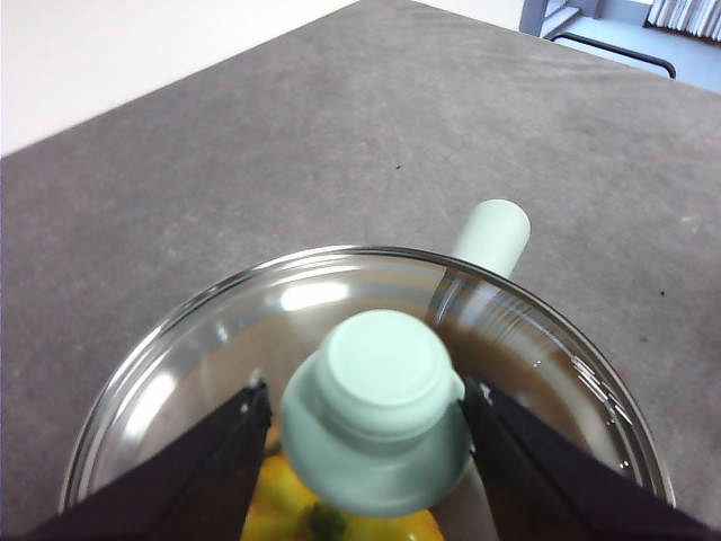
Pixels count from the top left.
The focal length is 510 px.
I want the one farther from the camera, the surface at (15, 473) or the mint knob at (377, 395).
Answer:
I think the surface at (15, 473).
Between the surface at (643, 295) and the surface at (276, 184), what's closest to the camera?
Answer:
The surface at (643, 295) sits closer.
From the camera, how far is the surface at (639, 293)?
Answer:
38.2 cm from the camera.
Depth to the surface at (543, 240), please.
Answer:
Close to 41.9 cm.
distance from camera to the surface at (648, 132)?
Answer:
Roughly 53.9 cm.
What's the range from the camera to the surface at (159, 491)?
Answer:
Close to 7.8 cm.
I want to know how far the surface at (159, 491) is from the mint knob at (377, 395).
Answer:
~4.4 cm
